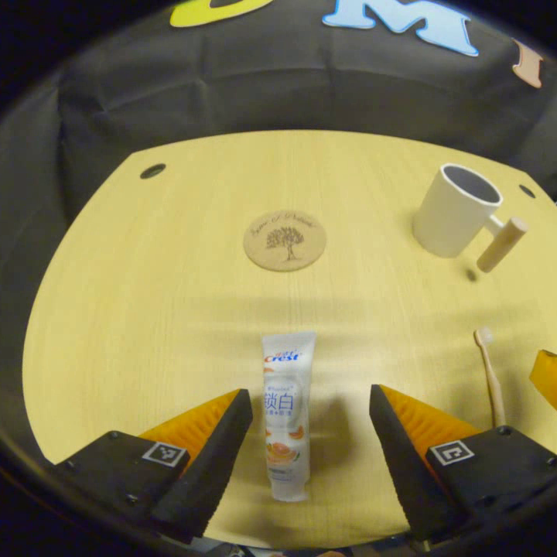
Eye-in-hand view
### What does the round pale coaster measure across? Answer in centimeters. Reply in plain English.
Somewhere near 10.1 cm.

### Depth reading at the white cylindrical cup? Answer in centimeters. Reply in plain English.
Roughly 21.9 cm.

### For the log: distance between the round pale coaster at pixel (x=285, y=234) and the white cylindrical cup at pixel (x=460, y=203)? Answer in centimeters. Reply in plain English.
Around 21.3 cm, point to point.

